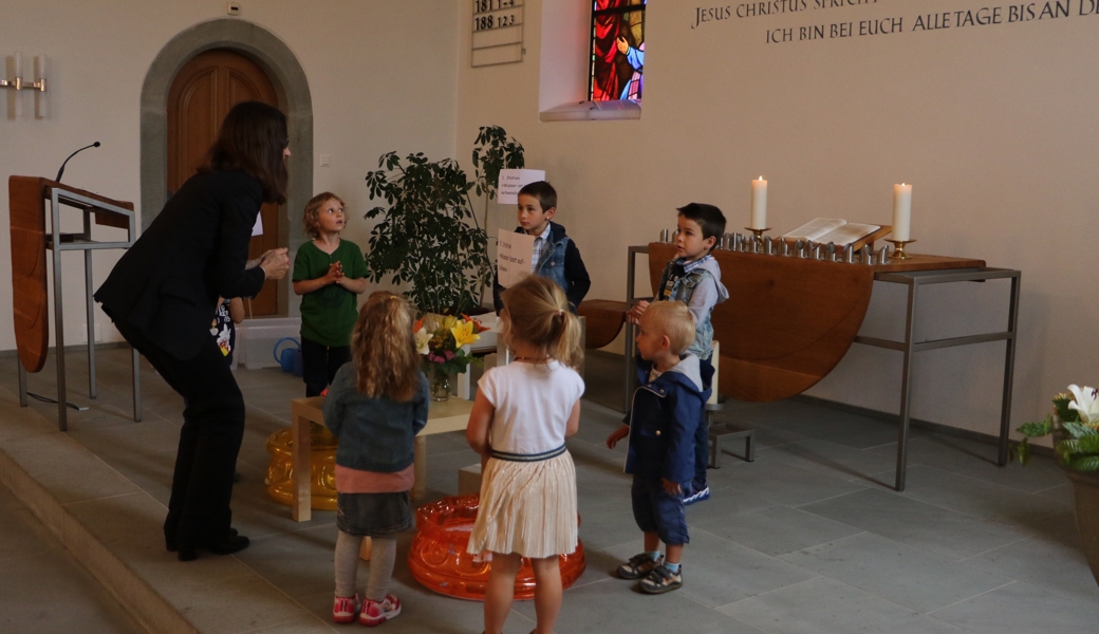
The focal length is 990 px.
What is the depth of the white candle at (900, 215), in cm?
453.7
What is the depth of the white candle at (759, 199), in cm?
493.0
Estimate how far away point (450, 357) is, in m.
3.555
